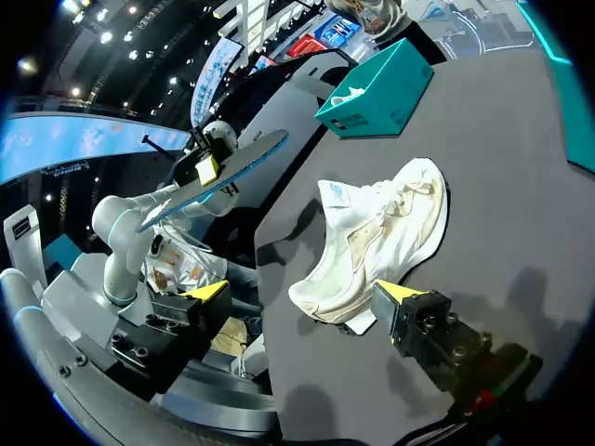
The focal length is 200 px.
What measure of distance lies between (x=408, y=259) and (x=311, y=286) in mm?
133

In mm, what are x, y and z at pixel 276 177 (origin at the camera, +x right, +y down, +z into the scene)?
(-342, -501, 2622)

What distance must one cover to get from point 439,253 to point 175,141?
23.360 ft

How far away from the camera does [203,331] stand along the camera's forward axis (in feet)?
0.226

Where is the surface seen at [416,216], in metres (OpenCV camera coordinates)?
(0.144, 0.004, 0.219)

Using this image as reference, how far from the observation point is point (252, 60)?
484.7 centimetres

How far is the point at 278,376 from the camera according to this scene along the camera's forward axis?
302 millimetres

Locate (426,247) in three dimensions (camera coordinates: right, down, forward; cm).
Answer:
(16.0, 4.3, 21.6)

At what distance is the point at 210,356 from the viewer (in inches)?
34.29

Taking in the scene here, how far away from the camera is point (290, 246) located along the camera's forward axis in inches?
23.65

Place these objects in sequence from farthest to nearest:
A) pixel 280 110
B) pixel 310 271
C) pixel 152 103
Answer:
1. pixel 152 103
2. pixel 280 110
3. pixel 310 271

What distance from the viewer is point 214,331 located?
81 millimetres

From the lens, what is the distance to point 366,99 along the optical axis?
380 millimetres

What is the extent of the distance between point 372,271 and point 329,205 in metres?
0.091

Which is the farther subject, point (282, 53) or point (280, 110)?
point (282, 53)

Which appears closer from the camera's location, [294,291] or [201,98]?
[294,291]

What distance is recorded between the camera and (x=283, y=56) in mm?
5015

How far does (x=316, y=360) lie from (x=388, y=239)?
240mm

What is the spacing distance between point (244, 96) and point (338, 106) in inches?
92.16

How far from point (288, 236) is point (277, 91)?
2.368 meters

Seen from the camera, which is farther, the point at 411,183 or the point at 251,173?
the point at 251,173

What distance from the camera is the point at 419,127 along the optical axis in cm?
36.6

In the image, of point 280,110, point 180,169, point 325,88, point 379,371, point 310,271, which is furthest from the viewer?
point 280,110
